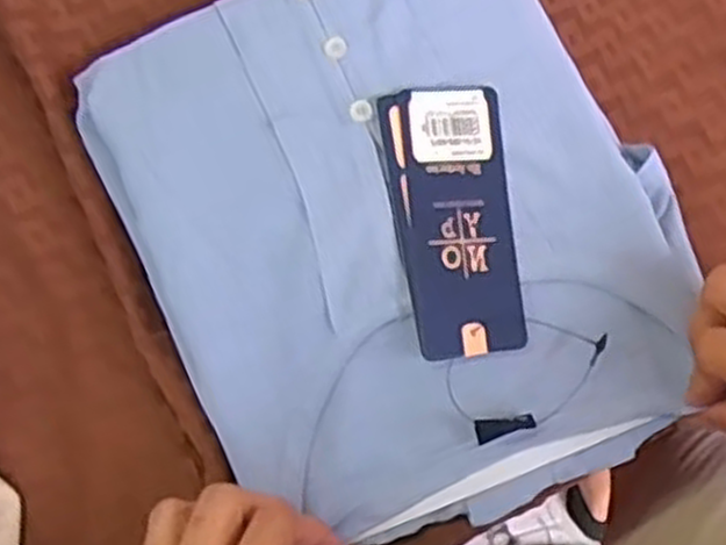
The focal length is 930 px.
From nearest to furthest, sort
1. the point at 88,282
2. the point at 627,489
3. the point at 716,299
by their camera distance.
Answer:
the point at 716,299
the point at 88,282
the point at 627,489

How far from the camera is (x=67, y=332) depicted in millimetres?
444

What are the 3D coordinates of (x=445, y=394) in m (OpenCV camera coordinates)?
(0.034, 0.050, 0.381)

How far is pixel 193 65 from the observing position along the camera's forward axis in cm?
43.2

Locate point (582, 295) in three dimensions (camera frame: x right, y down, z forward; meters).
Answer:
(0.095, 0.010, 0.397)

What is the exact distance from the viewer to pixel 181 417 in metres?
0.41

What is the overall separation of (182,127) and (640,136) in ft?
0.70

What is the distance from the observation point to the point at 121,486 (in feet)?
1.39

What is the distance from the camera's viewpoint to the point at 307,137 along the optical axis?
41.5 centimetres

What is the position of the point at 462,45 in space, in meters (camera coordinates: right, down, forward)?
(0.046, -0.103, 0.424)

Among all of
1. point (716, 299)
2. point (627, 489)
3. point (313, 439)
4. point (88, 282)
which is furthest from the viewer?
point (627, 489)

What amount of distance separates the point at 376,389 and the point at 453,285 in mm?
55

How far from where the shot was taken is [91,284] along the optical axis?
17.83 inches

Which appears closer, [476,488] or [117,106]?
[476,488]

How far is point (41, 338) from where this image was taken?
44.3 centimetres

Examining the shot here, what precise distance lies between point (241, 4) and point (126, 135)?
0.08 meters

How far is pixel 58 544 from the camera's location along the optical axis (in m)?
0.41

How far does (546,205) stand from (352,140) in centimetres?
9.0

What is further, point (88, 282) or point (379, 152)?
point (88, 282)

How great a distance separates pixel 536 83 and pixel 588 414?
14.9cm

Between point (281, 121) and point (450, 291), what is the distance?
10.7 centimetres

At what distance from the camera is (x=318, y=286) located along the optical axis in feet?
1.31

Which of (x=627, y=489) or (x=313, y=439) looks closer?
(x=313, y=439)
